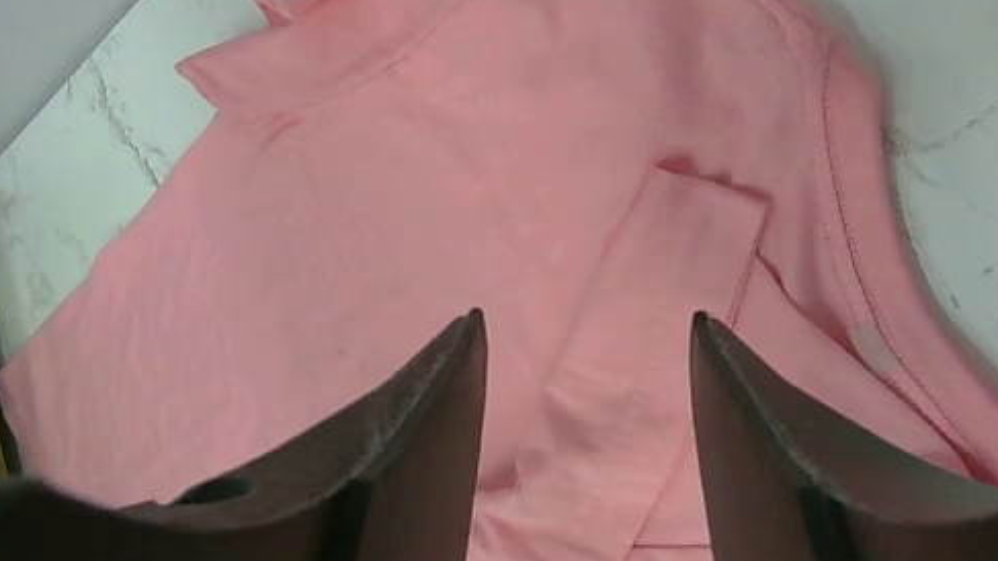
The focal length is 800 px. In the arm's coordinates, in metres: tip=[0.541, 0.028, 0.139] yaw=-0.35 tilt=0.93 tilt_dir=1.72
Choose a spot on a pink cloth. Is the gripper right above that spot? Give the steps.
Pink cloth: at (533, 99)
Going straight down, the gripper lands at: (796, 263)
Error right in the image ≈ -0.100 m
Error up in the image ≈ 0.055 m
Image right, in the arm's axes = (cos(yaw), sin(yaw)) = (cos(-0.35), sin(-0.35)) = (0.939, -0.343)
Image up, in the arm's axes = (-sin(yaw), cos(yaw)) = (0.343, 0.939)
Move = error right * image right + error up * image up = -0.100 * (0.939, -0.343) + 0.055 * (0.343, 0.939) = (-0.075, 0.086) m
New position = tip + move = (0.541, 0.028) + (-0.075, 0.086) = (0.466, 0.114) m
Distance to move = sqrt((-0.075)^2 + 0.086^2) = 0.114 m
Lined up (within 0.02 m)? 0.114 >= 0.02, so no
